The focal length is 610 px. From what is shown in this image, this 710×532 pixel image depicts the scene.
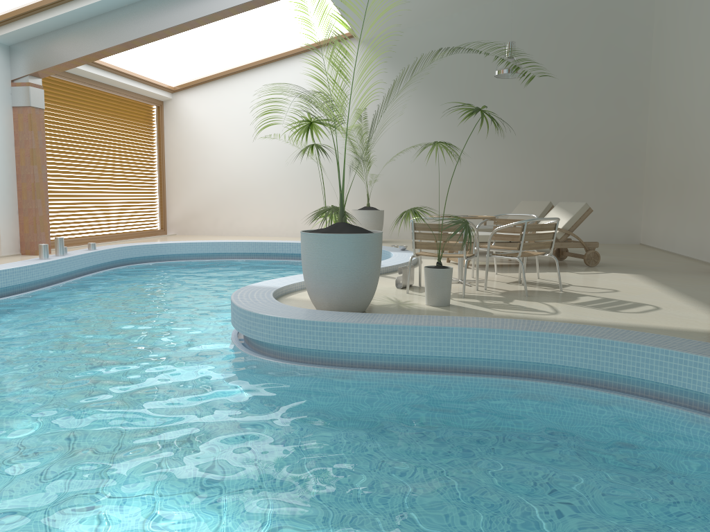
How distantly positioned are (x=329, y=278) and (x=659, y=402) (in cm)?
235

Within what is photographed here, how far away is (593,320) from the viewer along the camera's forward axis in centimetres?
468

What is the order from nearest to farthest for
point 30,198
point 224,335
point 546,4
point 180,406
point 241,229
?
1. point 180,406
2. point 224,335
3. point 30,198
4. point 546,4
5. point 241,229

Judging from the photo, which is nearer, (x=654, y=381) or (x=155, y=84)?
(x=654, y=381)

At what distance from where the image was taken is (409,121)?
42.2 feet

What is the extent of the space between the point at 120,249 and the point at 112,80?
12.1ft

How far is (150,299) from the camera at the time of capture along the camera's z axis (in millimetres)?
6966

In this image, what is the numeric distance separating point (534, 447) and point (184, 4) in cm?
770

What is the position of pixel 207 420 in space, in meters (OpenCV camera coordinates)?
(-0.78, 0.82, 3.25)

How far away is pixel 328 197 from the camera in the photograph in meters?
13.4

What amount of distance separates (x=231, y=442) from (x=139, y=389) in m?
1.07

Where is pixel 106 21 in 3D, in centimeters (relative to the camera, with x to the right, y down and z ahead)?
(-349, -344, 862)

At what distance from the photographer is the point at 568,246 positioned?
8.23 m

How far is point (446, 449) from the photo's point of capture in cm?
290

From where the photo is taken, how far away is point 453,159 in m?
12.8

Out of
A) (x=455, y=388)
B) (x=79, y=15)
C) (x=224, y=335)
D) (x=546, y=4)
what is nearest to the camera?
(x=455, y=388)

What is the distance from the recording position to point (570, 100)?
40.1ft

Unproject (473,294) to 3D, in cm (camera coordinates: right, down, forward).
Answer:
(113, 27, 585)

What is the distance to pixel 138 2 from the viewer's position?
8504 millimetres

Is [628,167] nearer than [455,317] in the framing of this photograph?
No

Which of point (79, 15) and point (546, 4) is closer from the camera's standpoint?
point (79, 15)

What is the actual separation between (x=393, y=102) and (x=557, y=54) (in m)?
3.36

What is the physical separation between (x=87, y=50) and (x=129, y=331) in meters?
5.29
